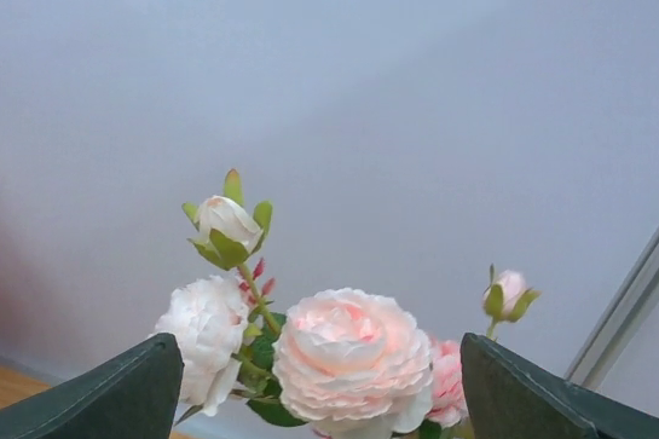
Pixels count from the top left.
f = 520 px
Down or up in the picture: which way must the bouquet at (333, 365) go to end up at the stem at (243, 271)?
Up
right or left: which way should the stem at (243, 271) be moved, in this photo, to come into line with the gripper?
Right
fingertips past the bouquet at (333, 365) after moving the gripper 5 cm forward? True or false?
True
